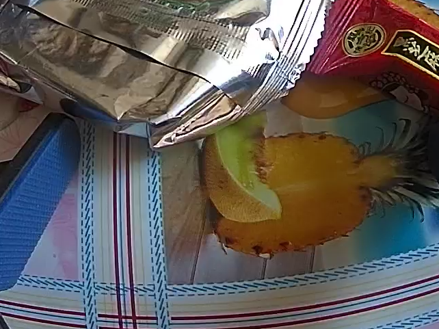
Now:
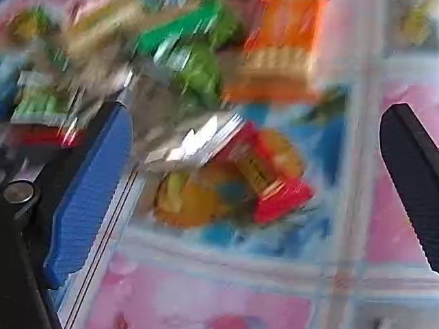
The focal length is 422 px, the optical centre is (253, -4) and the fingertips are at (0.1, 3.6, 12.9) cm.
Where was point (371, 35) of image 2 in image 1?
out of view
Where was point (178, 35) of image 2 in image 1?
out of view
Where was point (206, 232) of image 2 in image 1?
[374, 236]
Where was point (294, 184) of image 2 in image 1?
out of view
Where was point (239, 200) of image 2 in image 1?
[398, 142]
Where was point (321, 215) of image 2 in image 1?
out of view
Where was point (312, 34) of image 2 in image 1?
out of view
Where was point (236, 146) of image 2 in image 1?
[354, 26]
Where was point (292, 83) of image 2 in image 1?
out of view
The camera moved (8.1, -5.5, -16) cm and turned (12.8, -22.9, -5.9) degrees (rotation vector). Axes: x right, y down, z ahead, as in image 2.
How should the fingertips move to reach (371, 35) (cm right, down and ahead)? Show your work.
Same point in image 1: out of view, so can't triangulate
Depth: about 30.3 cm
Right of the camera: about 8.8 cm
Down from the camera: about 2.9 cm
Offset = (right, down, depth) - fingertips = (8.8, 2.9, 30.3) - (0.1, 3.6, 12.9) = (8.7, -0.7, 17.4) cm
Between the fingers? no
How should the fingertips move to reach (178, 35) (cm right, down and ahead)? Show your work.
Same point in image 1: out of view, so can't triangulate
Depth: about 28.5 cm
Right of the camera = (x - centre x) * depth / focal length = (178 - 253) * 28.5 / 422 = -5.1 cm
Down from the camera = (y - centre y) * depth / focal length = (35 - (-4)) * 28.5 / 422 = 2.6 cm
Offset = (right, down, depth) - fingertips = (-5.1, 2.6, 28.5) - (0.1, 3.6, 12.9) = (-5.2, -1.0, 15.6) cm
Between the fingers? no
